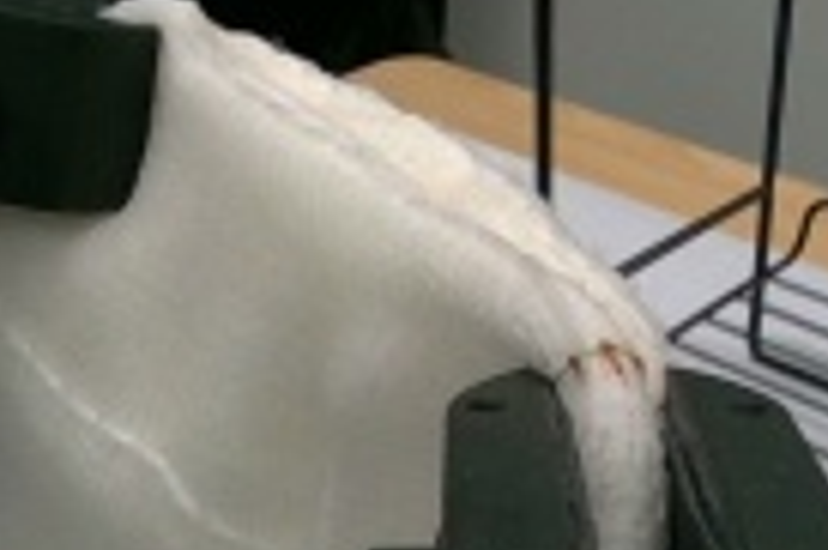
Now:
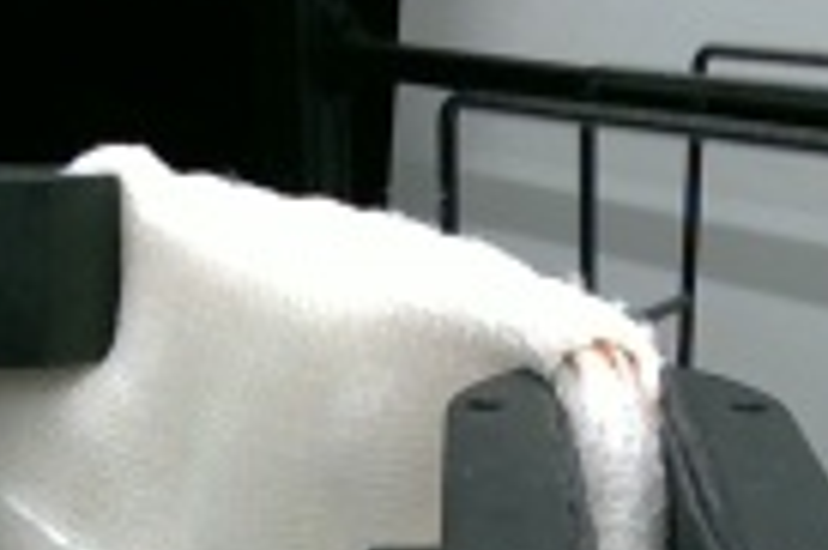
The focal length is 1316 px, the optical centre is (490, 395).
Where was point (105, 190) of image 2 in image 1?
moved
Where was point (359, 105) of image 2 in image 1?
out of view
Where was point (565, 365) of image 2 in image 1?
moved
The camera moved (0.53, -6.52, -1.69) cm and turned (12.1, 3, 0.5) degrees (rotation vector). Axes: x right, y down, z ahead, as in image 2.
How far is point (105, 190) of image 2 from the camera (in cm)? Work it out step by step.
Match in image 1: it moved, so can't triangulate
Depth ~ 15.3 cm
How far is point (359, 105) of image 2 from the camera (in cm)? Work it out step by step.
Match in image 1: out of view, so can't triangulate
Depth ~ 163.7 cm
